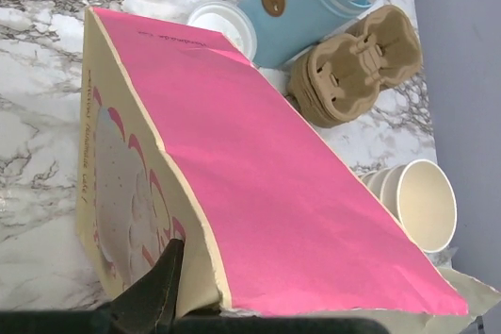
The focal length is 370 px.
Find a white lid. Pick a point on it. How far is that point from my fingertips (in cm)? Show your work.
Where the fingertips would meet: pixel (186, 249), depth ~ 14.9 cm
White lid: pixel (223, 18), depth ~ 46.8 cm
Ahead = object depth - fingertip depth = 46.8 - 14.9 = 31.9 cm
Right of the fingertips ~ 3.4 cm
Down from the fingertips ~ -25.3 cm
Distance = sqrt(ahead**2 + right**2 + down**2) = sqrt(31.9**2 + 3.4**2 + (-25.3)**2) = 40.9 cm
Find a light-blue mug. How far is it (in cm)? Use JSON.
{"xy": [295, 8], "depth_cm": 41.6}
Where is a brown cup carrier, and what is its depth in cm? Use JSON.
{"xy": [338, 80], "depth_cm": 52.0}
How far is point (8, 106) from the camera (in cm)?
36.2
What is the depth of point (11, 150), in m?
0.359
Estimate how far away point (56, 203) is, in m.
0.374
